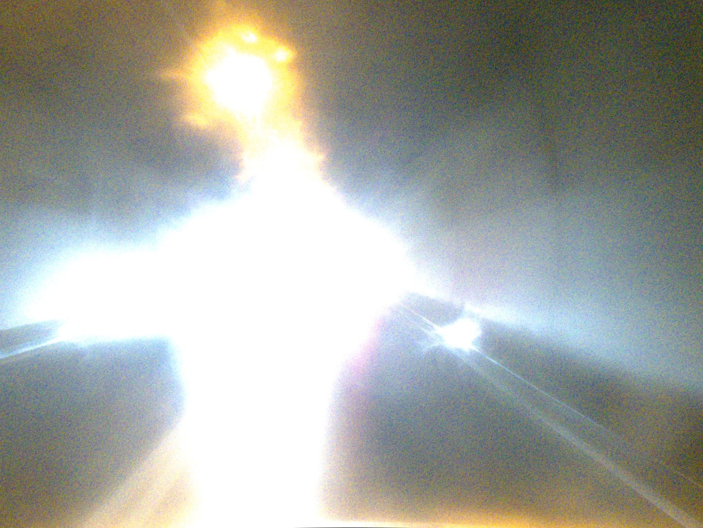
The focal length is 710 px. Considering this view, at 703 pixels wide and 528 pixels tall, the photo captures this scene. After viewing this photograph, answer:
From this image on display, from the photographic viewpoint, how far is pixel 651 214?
8759mm

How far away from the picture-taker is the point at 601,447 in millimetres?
6233

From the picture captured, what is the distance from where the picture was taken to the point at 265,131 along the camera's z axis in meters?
19.2

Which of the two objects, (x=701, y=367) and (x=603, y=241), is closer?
(x=701, y=367)

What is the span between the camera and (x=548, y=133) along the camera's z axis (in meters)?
12.2

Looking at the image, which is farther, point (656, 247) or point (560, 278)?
point (560, 278)

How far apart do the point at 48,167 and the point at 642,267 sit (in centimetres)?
1273

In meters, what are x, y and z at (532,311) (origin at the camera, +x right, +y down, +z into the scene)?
(3.49, 0.87, 13.70)

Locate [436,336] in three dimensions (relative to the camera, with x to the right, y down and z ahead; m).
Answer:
(1.83, 1.48, 15.21)

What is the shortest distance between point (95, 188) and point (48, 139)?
3233mm

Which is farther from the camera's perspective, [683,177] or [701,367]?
[683,177]

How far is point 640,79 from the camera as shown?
8.74 meters

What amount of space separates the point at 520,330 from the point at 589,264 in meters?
3.59

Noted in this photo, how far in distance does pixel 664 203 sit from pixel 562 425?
3331 mm

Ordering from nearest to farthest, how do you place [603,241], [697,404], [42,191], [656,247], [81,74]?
[697,404] → [656,247] → [603,241] → [81,74] → [42,191]

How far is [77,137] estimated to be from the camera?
16.7 meters

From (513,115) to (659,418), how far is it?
26.3 feet

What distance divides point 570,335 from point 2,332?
33.5 ft

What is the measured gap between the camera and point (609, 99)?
9670 mm

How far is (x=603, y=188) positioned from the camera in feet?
34.6

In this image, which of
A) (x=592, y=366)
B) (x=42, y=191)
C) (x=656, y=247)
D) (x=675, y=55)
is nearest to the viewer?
(x=675, y=55)

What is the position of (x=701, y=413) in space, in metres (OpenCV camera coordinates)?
(3.26, 1.32, 6.61)

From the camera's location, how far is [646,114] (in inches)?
342
